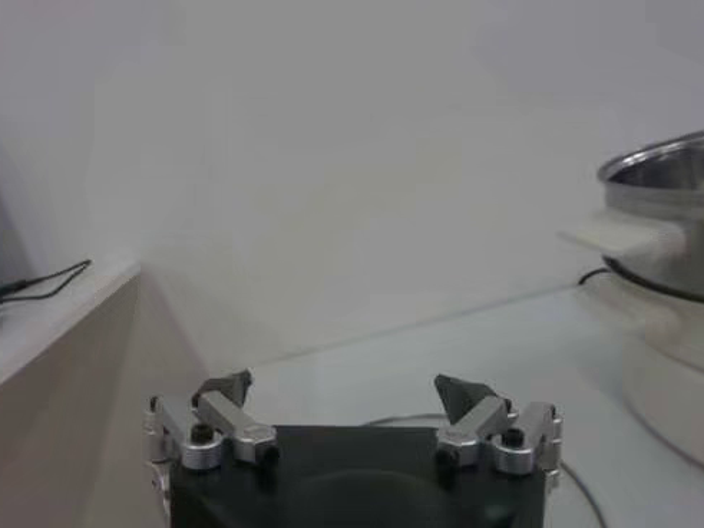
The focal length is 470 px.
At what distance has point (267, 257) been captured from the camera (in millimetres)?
674

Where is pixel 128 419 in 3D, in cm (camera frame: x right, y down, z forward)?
(-36.4, 25.2, 74.1)

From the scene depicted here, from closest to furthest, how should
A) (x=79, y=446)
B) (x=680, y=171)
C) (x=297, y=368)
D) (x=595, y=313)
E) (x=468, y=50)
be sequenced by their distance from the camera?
(x=595, y=313) → (x=680, y=171) → (x=468, y=50) → (x=297, y=368) → (x=79, y=446)

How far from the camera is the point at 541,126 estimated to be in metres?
0.64

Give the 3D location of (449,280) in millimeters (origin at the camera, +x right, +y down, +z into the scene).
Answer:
(141, 24, 696)

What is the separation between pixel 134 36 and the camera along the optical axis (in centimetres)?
58.5

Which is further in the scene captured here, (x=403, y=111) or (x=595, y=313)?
(x=403, y=111)

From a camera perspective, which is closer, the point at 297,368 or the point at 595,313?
the point at 595,313

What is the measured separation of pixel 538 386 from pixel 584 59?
0.42 m

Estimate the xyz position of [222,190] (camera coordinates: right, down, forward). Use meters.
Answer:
(-0.180, -0.102, 0.645)

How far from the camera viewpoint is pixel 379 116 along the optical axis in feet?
2.06

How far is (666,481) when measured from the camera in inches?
14.81

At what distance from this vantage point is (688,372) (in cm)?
35.6

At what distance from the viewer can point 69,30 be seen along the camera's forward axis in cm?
57.9

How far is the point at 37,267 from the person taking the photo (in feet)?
2.18

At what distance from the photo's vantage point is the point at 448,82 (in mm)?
620

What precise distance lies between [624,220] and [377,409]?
0.32 m

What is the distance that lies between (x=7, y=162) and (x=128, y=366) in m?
0.34

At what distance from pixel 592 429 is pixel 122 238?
2.036 ft

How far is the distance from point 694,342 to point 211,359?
1.968 ft

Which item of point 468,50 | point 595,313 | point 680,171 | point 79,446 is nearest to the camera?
point 595,313

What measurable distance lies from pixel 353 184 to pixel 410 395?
28.7cm

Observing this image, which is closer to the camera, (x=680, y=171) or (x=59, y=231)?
(x=680, y=171)
